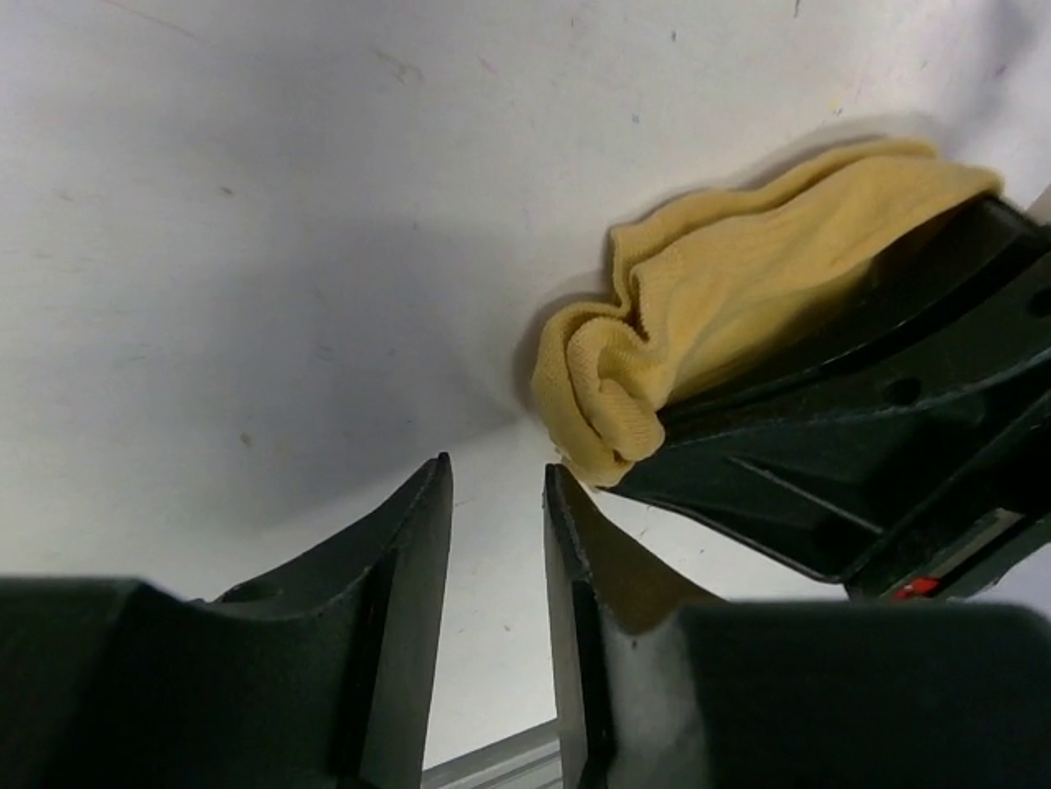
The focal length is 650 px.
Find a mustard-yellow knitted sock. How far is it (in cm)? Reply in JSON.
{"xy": [739, 280], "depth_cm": 16.2}
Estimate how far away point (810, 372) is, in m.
0.171
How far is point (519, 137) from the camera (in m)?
0.127
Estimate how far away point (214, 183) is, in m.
0.104
